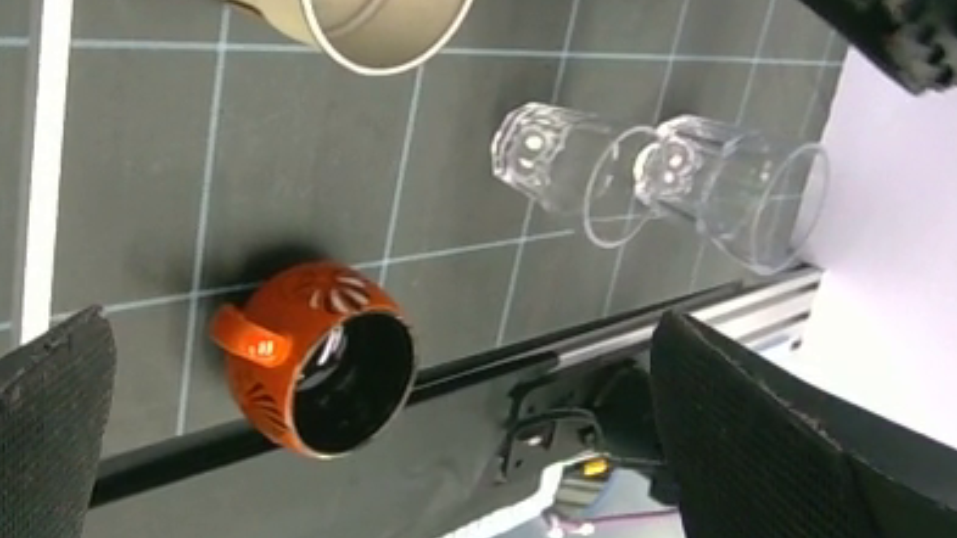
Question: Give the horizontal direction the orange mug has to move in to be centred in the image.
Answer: Right.

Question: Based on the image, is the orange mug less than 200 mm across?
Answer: Yes.

